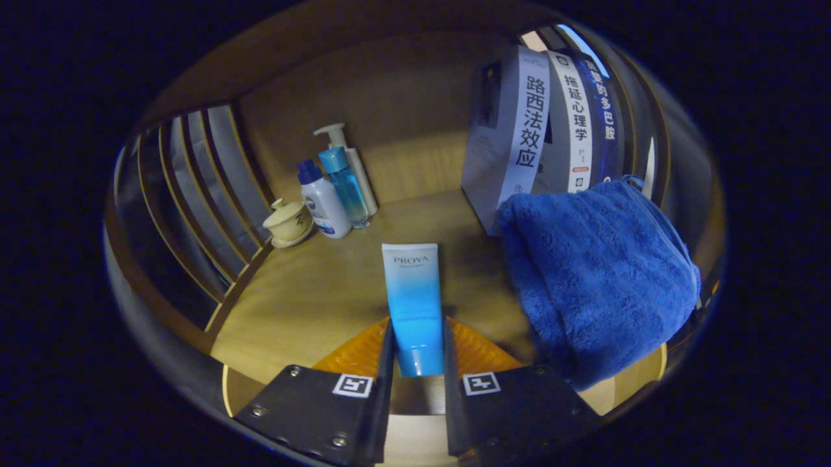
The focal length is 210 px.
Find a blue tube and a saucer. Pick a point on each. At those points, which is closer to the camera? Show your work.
Blue tube: pixel (412, 298), depth ≈ 12.4 cm
Saucer: pixel (290, 243), depth ≈ 30.1 cm
Compare the depths: 12.4 < 30.1
Closer to the camera: blue tube
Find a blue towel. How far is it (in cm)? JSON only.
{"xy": [598, 285], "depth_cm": 8.3}
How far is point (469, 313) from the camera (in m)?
0.159
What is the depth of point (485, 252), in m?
0.216
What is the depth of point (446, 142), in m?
0.306
